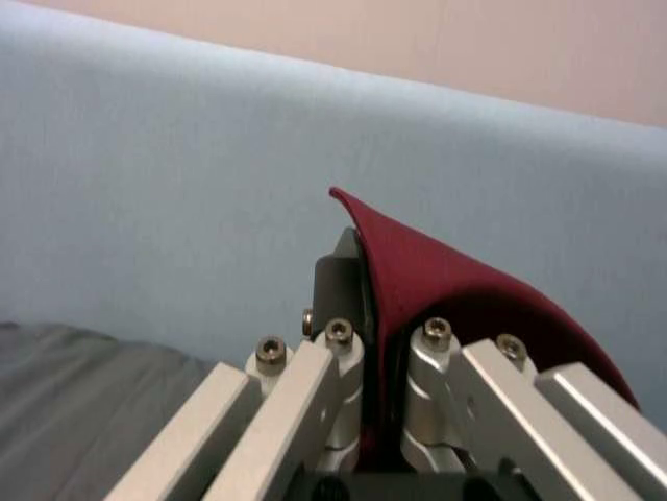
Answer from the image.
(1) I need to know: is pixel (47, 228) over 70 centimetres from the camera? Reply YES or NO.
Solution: NO
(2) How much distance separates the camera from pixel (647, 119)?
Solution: 0.591 metres
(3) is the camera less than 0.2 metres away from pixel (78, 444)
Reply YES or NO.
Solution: NO
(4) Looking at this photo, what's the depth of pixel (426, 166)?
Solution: 0.485 metres
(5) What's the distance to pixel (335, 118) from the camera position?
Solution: 0.473 metres
